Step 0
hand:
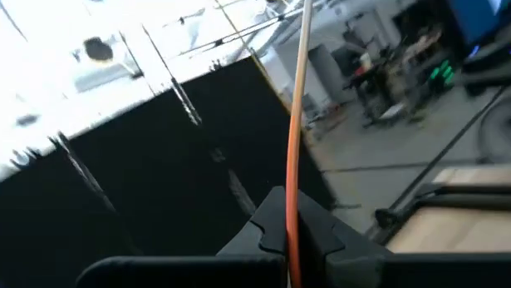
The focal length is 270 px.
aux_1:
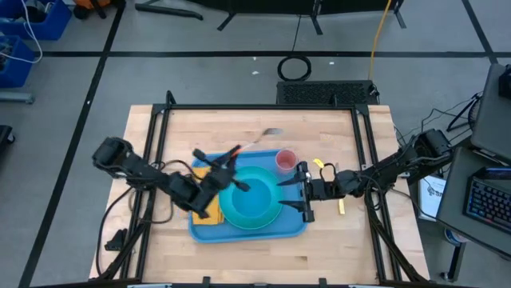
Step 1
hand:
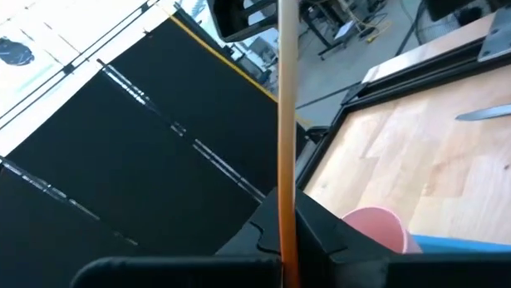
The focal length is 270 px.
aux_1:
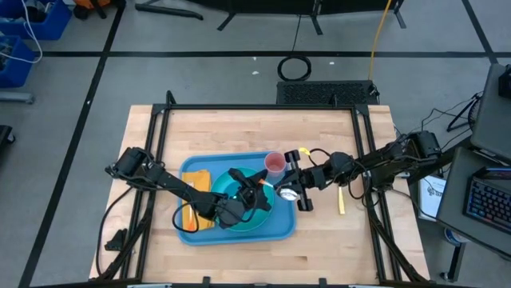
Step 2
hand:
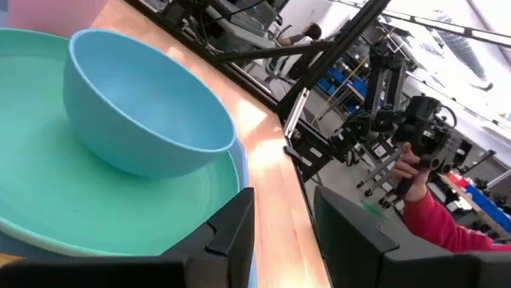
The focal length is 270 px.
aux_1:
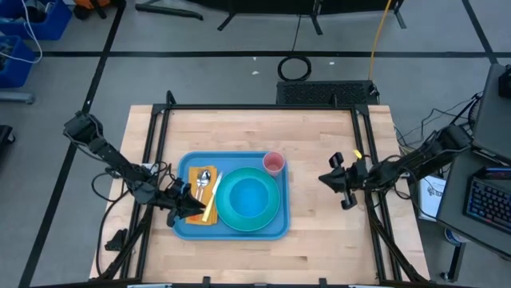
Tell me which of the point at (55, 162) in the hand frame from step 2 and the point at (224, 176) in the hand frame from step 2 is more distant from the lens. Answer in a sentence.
The point at (224, 176) in the hand frame from step 2 is farther.
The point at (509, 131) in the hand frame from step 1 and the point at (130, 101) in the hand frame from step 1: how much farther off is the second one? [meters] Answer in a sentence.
The point at (130, 101) in the hand frame from step 1 is farther by 1.69 m.
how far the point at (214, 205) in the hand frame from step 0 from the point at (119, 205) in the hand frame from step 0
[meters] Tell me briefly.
approx 0.67 m
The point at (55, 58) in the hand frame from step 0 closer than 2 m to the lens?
No
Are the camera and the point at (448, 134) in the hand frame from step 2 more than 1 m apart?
No
